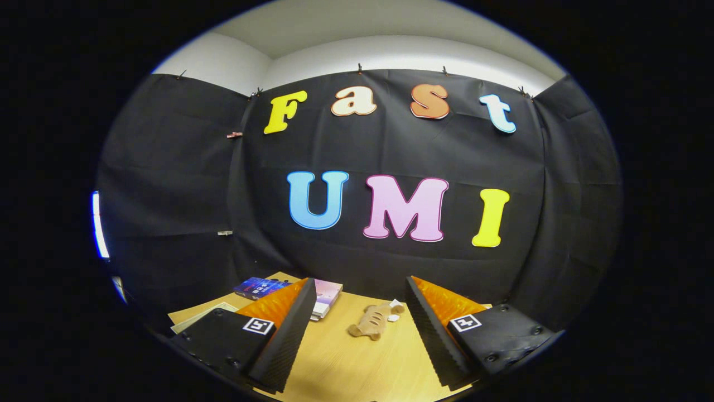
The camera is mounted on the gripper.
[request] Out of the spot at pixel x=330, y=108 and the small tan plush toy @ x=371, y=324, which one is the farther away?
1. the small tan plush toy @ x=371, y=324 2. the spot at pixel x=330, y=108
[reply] 2. the spot at pixel x=330, y=108
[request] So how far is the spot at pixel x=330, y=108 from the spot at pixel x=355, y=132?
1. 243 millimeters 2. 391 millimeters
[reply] 1. 243 millimeters
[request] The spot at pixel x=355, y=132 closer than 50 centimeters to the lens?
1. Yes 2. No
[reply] 2. No
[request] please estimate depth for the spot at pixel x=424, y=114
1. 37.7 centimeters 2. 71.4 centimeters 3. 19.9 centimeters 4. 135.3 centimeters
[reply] 2. 71.4 centimeters
